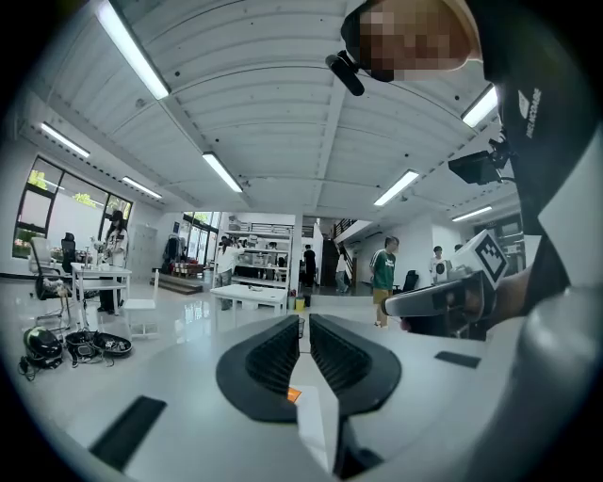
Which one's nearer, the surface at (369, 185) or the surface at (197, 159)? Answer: the surface at (197, 159)
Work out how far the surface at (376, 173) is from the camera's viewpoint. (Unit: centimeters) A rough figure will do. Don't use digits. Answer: two hundred twenty-nine centimetres
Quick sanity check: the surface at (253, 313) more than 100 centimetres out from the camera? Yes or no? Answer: yes
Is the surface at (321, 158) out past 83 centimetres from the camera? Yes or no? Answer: yes
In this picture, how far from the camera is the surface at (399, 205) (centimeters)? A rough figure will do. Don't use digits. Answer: three hundred thirty-two centimetres
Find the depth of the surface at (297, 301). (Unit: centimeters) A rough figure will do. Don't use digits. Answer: three hundred twenty-four centimetres
